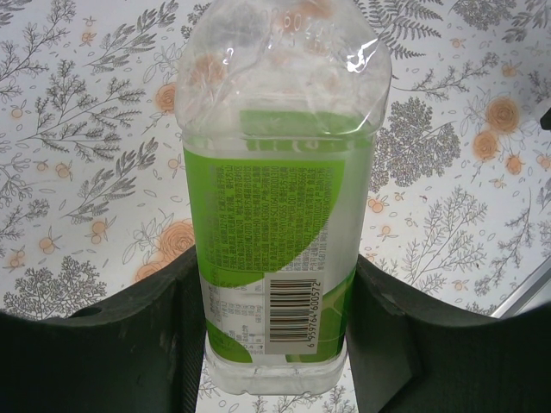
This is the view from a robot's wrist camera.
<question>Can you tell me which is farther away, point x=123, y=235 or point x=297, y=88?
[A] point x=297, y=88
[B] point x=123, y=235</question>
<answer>B</answer>
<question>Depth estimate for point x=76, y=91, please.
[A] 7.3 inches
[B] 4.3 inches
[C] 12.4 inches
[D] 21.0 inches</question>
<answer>C</answer>
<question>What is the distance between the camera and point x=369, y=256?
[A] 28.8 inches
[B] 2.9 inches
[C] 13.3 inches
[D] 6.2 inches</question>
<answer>C</answer>
